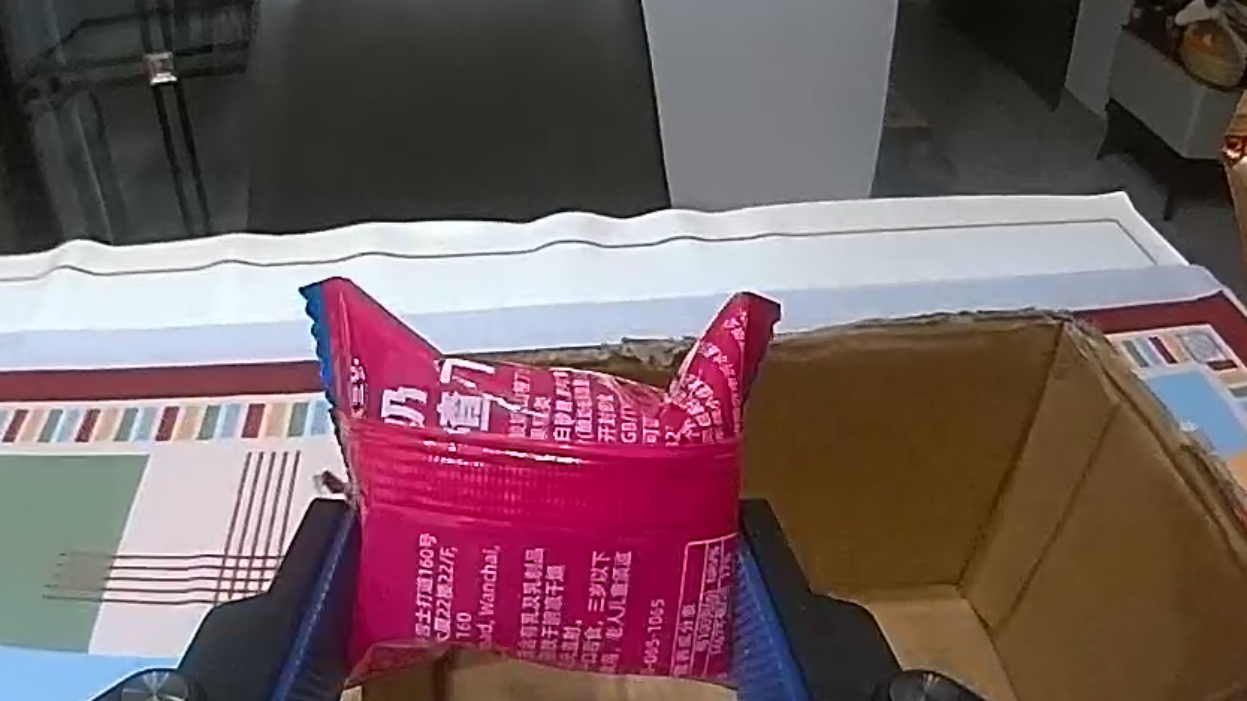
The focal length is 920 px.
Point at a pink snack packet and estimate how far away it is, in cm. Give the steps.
Position in the image: (534, 510)
Opposite edges: (350, 474), (737, 487)
Size in the image = √((737 − 350)² + (487 − 474)²) = 387 px
Real size ≈ 4.3 cm
Distance = focal length × real size / size in the image = 920 × 4.3 / 387 = 10.2 cm
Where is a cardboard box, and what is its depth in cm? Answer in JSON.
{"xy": [992, 483], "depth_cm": 31.1}
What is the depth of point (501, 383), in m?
0.102
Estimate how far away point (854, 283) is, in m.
0.548
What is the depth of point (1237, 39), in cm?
169.6
